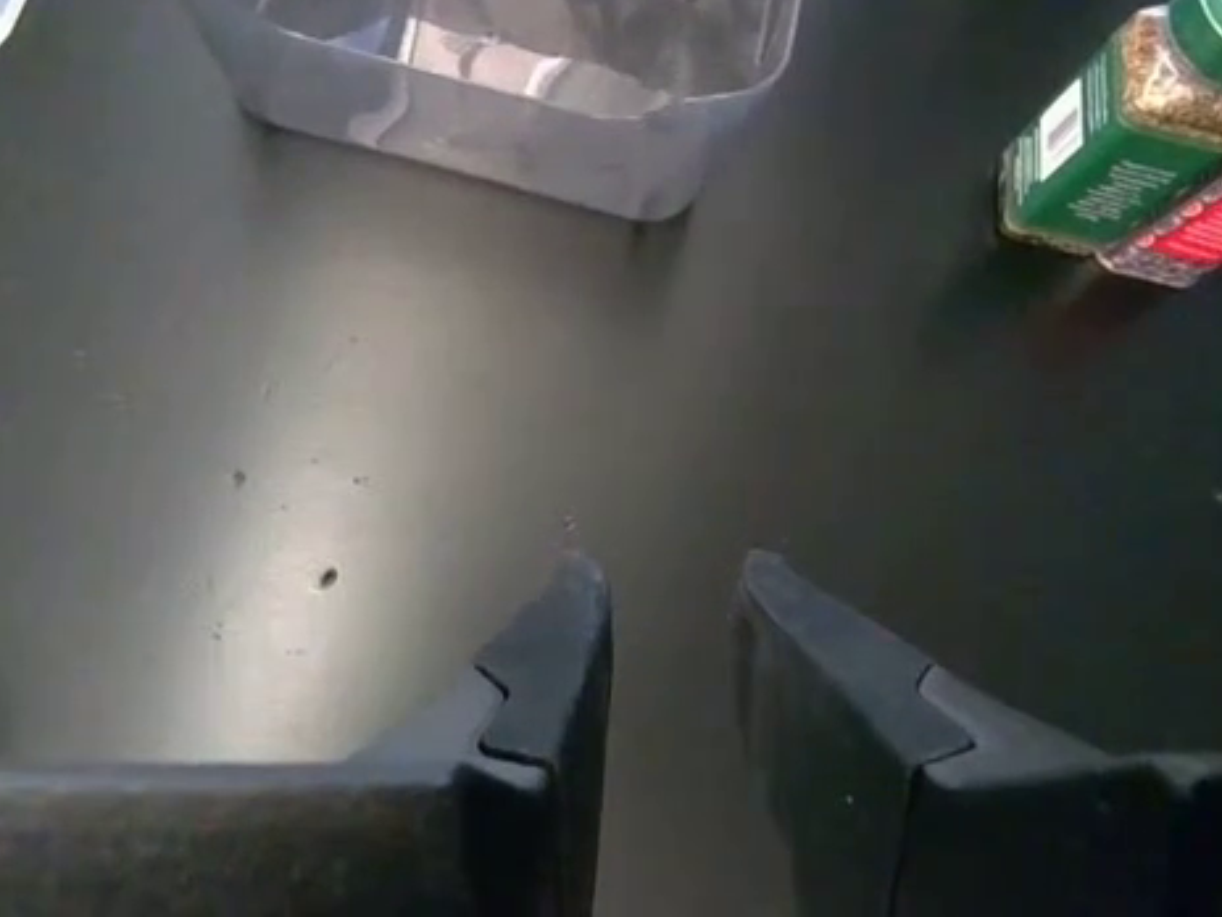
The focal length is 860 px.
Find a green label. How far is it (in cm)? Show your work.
Location: (1096, 175)
Edges: (1044, 111), (1150, 220)
Size in the image = √((1150 - 1044)² + (220 - 111)²) = 152 px
True size ≈ 5.9 cm
Depth = focal length · true size / size in the image = 860 · 5.9 / 152 = 33.4 cm
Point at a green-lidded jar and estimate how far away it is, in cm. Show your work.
Location: (1149, 117)
Edges: (1102, 50), (1219, 164)
Size in the image = √((1219 - 1102)² + (164 - 50)²) = 163 px
True size ≈ 5.7 cm
Depth = focal length · true size / size in the image = 860 · 5.7 / 163 = 30.1 cm
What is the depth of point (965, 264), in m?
0.36
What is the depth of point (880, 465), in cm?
32.7
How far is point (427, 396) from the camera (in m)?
0.31
